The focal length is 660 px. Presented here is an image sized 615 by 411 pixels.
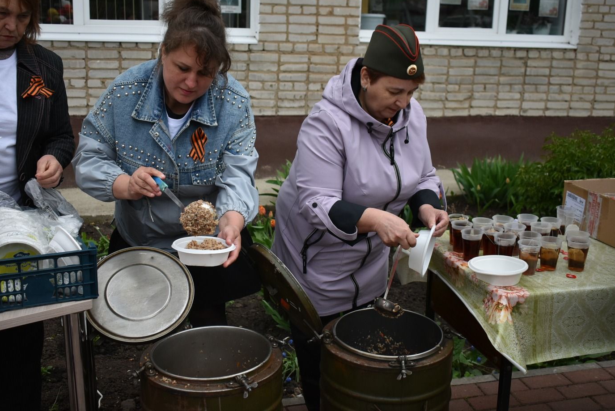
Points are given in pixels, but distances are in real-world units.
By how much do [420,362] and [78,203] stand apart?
4.55 meters

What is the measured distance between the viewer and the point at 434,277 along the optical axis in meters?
3.23

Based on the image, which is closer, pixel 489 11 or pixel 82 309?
pixel 82 309

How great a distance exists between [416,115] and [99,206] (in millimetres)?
3905

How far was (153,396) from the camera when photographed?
2200 millimetres

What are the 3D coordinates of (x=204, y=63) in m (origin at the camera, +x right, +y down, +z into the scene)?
(-0.40, -0.55, 2.52)

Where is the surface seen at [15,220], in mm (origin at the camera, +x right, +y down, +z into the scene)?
(-1039, 53, 2332)

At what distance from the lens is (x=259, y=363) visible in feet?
7.75

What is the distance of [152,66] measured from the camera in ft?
9.08

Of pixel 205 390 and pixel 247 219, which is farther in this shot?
pixel 247 219

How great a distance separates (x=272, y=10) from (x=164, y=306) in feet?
15.7

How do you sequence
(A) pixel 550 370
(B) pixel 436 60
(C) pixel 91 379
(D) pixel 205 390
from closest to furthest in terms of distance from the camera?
1. (D) pixel 205 390
2. (C) pixel 91 379
3. (A) pixel 550 370
4. (B) pixel 436 60

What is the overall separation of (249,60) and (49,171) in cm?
447

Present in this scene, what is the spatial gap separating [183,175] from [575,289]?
1645 mm

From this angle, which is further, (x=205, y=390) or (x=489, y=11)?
(x=489, y=11)

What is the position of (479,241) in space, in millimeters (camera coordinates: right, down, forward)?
(735, 153, 2852)

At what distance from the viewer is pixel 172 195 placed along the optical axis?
8.63ft

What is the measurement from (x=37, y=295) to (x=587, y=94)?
7.32 meters

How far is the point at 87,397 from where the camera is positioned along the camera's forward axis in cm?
264

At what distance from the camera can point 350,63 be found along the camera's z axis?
9.28 ft

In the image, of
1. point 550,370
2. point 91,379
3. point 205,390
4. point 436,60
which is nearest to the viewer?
point 205,390

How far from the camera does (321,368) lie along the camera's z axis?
2.61 metres

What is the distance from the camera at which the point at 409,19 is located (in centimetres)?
752
